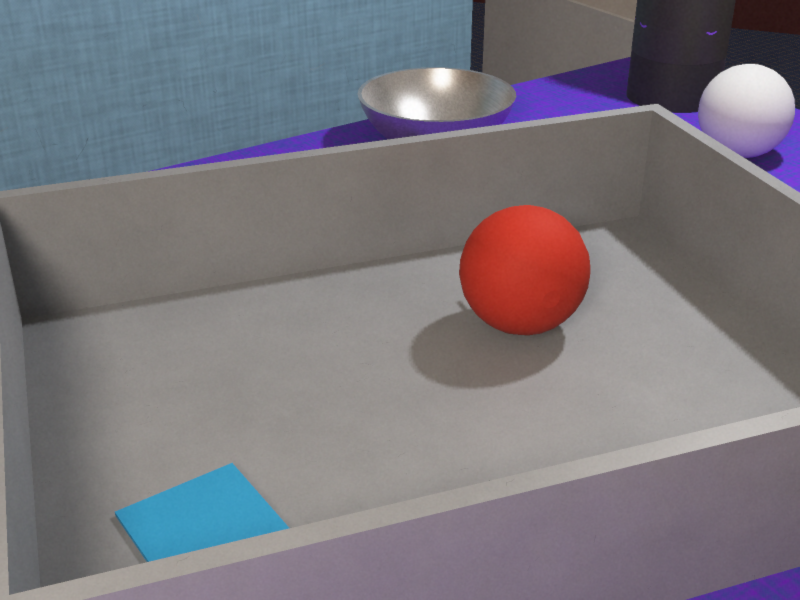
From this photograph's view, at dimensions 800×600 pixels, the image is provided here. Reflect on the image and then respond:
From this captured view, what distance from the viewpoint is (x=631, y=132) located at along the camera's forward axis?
25.21 inches

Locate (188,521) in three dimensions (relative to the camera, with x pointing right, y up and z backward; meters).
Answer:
(-0.087, -0.091, -0.427)

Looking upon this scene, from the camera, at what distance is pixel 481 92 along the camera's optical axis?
0.81 metres

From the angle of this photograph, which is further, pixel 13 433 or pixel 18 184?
pixel 18 184

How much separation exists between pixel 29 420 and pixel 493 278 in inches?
9.14

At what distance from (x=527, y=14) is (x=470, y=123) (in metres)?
2.20

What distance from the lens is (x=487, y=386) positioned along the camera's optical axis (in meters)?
0.51

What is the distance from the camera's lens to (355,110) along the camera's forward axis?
116.4cm

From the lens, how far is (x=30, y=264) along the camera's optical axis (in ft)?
1.81

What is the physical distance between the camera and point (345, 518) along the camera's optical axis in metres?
0.33

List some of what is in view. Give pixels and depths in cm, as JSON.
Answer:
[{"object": "bowl", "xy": [434, 101], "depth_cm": 82.0}, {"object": "ball", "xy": [747, 109], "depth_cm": 72.0}]

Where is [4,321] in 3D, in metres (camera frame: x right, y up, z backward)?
(-0.172, -0.009, -0.453)

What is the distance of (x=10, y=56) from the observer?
3.053ft

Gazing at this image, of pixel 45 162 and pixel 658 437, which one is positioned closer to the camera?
pixel 658 437

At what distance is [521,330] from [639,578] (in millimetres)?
175

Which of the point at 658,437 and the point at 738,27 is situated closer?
the point at 658,437

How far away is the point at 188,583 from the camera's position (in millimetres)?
309

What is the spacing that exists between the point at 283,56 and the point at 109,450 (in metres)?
0.69
